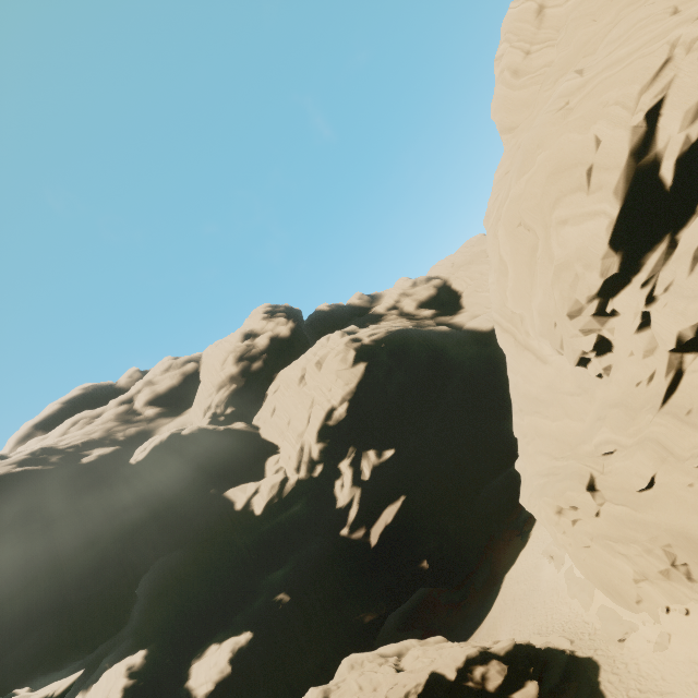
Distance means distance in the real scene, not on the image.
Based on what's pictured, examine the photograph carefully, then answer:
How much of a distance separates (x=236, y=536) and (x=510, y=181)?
51.7 meters

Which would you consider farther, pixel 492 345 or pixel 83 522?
pixel 492 345

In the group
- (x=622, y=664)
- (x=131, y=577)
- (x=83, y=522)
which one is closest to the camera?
(x=622, y=664)

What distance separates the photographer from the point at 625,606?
1855 centimetres

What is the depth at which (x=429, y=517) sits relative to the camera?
4781cm

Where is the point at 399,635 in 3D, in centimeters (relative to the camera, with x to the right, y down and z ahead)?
(586, 3309, 4034)

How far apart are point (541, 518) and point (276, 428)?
42201 millimetres

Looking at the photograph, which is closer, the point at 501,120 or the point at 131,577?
the point at 501,120

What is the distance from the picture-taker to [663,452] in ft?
54.0

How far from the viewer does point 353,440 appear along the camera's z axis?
1976 inches

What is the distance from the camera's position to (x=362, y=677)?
19.2 meters

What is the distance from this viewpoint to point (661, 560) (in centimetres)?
1670

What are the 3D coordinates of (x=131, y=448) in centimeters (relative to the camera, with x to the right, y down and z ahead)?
(-4009, 1839, 6431)

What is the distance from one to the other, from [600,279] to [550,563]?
28.1 meters

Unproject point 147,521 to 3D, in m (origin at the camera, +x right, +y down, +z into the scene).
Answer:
(-29.53, 25.37, 51.22)

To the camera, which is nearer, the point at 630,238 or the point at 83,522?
the point at 630,238

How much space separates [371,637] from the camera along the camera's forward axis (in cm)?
3719

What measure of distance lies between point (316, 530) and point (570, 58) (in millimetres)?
53138

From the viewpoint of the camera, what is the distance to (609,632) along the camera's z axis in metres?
18.9

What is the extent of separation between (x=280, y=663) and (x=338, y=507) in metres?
16.9

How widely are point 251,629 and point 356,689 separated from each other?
77.4 feet

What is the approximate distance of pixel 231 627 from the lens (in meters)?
37.2

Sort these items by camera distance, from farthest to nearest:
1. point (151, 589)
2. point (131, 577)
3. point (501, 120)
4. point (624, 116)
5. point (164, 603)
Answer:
point (131, 577)
point (151, 589)
point (164, 603)
point (501, 120)
point (624, 116)
